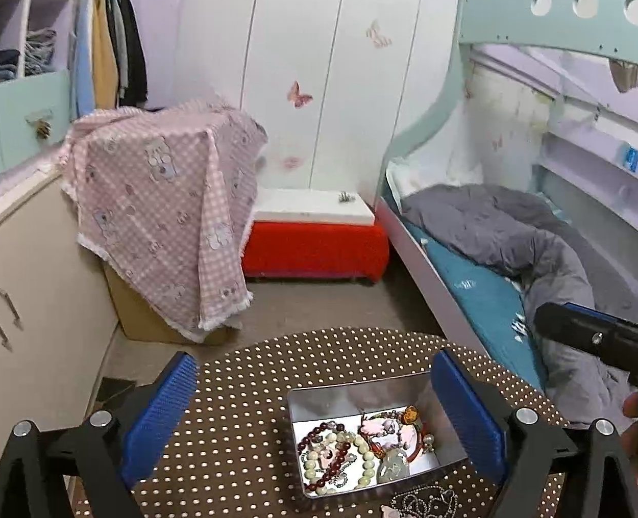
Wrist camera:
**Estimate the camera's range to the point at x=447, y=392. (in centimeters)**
9.7

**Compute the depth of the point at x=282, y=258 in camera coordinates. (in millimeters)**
1446

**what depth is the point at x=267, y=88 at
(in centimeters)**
133.1

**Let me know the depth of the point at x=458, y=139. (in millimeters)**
1592

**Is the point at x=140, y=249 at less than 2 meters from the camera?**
Yes

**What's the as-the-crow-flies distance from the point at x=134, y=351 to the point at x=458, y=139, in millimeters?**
1925

